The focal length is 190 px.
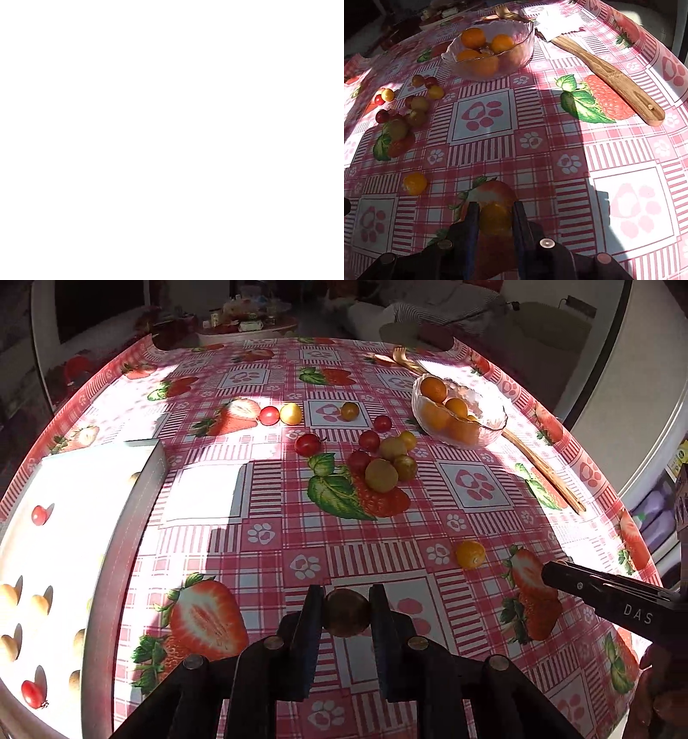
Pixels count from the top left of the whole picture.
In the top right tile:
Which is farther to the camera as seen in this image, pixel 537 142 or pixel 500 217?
pixel 537 142

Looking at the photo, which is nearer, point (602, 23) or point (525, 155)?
point (525, 155)

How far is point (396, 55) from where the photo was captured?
447 mm

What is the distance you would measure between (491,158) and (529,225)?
0.289ft

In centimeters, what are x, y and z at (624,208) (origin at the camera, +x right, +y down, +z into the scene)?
(8.3, 4.8, 12.0)

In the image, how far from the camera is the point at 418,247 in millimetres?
125

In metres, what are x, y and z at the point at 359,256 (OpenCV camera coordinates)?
(-0.164, 0.120, 0.122)

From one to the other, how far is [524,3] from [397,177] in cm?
55.1

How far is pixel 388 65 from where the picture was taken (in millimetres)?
409

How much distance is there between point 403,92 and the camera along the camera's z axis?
0.281 metres

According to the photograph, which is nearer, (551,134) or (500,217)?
(500,217)

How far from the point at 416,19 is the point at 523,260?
4.257 m

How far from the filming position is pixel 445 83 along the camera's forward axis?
0.260 meters

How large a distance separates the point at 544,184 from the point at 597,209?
46 mm

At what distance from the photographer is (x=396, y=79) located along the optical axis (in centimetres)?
32.7

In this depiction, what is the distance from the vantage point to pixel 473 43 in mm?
244

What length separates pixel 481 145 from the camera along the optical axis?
0.177m
